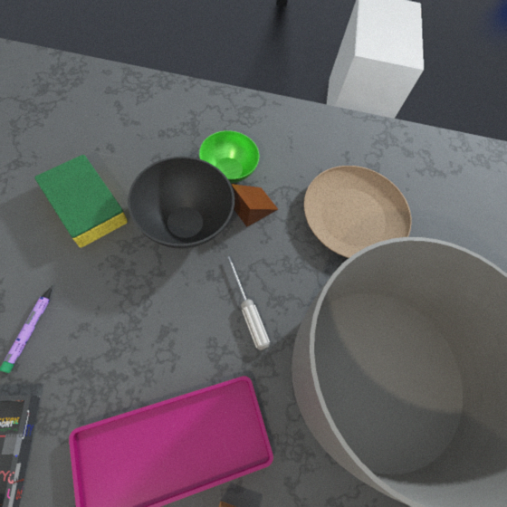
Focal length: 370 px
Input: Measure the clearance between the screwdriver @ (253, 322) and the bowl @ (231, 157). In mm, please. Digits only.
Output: 115
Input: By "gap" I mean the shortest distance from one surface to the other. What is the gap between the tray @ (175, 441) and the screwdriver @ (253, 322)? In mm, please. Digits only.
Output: 38
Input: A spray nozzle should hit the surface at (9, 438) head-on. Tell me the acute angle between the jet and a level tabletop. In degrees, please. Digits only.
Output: 90
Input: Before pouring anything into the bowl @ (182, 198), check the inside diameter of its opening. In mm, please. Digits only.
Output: 133
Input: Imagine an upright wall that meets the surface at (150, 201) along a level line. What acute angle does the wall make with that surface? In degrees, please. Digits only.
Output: 36
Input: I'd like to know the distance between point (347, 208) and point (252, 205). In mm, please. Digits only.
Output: 165
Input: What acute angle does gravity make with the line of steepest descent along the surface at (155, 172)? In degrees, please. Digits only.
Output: 18
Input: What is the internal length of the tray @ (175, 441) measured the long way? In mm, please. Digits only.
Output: 204
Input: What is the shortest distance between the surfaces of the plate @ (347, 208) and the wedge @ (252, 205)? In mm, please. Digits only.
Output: 41
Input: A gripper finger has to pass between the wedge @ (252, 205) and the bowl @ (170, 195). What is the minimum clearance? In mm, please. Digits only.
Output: 8
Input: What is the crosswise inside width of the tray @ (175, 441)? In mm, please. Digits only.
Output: 93
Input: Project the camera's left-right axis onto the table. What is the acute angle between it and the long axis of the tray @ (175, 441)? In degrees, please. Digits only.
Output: 17
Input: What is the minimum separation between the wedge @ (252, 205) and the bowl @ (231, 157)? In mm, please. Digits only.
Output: 11
